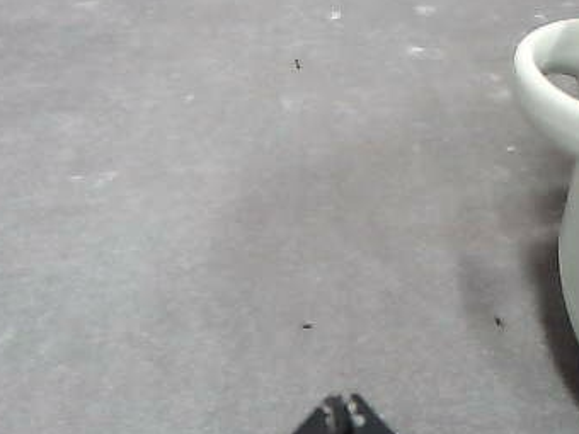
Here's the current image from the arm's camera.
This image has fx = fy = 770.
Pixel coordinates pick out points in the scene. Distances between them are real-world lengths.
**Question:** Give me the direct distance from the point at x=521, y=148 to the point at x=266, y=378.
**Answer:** 7.9 in.

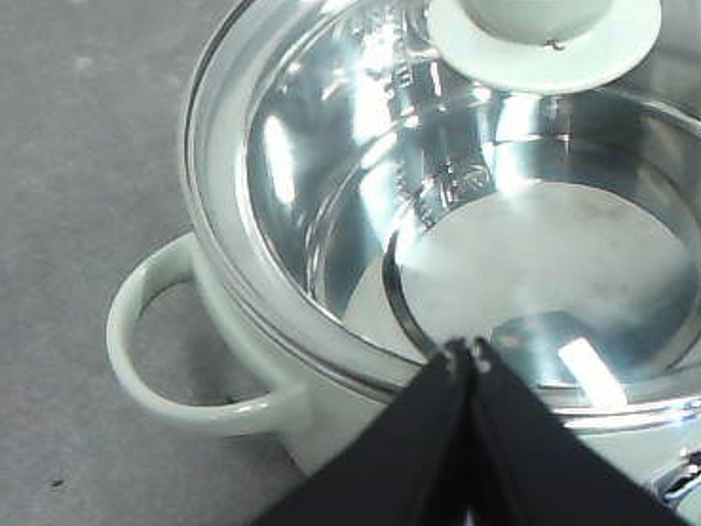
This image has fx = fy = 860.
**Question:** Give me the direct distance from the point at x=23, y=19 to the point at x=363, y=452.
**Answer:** 22.3 in.

